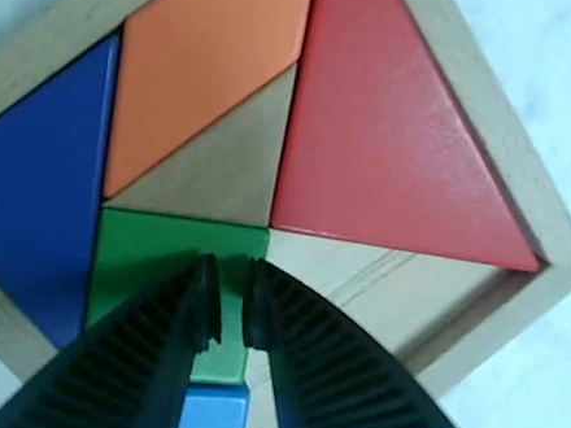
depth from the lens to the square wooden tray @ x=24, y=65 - 10.8 cm
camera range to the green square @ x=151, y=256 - 11.9 cm
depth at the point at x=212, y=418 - 12.9 cm
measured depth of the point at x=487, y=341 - 14.7 cm
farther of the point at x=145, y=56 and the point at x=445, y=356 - The point at x=445, y=356
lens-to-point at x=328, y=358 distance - 9.8 cm
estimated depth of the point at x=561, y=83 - 14.9 cm
